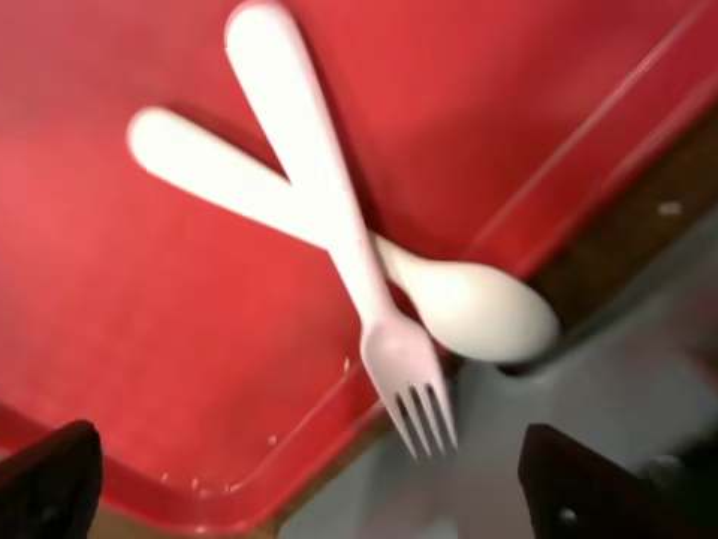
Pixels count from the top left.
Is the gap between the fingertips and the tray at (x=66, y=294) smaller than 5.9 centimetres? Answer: No
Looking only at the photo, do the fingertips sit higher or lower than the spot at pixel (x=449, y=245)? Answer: Lower
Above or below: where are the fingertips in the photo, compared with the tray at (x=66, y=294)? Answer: Below
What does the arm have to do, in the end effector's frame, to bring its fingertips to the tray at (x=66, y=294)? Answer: Left: 9.9 centimetres, then down: 2.0 centimetres, then forward: 10.2 centimetres
